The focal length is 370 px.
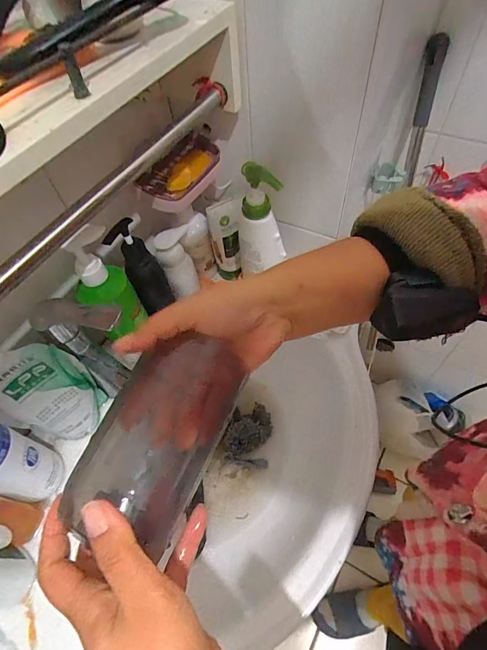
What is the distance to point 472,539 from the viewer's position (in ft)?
1.081

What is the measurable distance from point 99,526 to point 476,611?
0.328m

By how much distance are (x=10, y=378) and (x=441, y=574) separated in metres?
0.471

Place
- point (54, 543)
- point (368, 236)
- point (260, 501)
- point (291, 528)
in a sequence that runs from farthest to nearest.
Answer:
point (260, 501)
point (291, 528)
point (368, 236)
point (54, 543)

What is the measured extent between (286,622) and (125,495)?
0.927ft

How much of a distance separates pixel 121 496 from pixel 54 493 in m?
0.292

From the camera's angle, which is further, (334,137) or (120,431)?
(334,137)

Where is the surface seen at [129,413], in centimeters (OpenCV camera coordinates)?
(-8.4, 6.5, 27.2)

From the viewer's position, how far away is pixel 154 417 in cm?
28.0

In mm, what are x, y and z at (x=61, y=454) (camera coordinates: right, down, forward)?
(-249, 177, 506)

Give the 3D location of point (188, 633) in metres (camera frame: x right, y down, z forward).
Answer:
(-0.027, 0.151, 0.180)

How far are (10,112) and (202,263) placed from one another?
0.351 meters

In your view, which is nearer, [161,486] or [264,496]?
[161,486]

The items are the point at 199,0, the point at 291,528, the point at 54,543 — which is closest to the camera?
the point at 54,543

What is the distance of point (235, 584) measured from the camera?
1.491 feet

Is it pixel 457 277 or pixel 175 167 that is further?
pixel 175 167

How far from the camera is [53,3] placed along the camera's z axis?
0.328 m

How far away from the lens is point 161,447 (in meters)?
0.276

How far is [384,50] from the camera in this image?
0.518m

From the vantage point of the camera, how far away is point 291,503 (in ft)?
1.674

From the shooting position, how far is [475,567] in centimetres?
32.7

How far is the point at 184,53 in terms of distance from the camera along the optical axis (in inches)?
12.61

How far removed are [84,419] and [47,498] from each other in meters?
0.104
